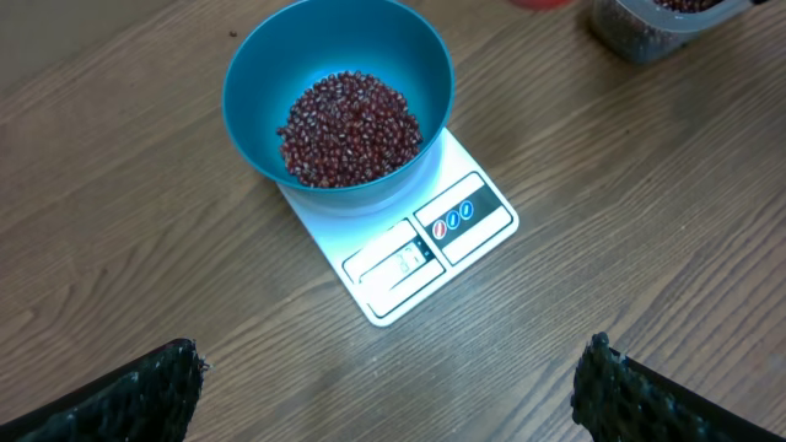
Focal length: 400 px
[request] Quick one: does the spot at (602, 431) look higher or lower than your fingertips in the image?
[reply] lower
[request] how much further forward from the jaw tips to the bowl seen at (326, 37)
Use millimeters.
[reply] approximately 301 mm
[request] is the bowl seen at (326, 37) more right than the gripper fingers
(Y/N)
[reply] N
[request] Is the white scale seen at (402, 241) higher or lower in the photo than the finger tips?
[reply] higher
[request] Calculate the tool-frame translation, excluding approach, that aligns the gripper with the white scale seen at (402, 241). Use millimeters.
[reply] right 6 mm / down 88 mm
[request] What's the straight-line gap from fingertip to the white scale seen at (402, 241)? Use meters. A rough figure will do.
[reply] approximately 0.24 m
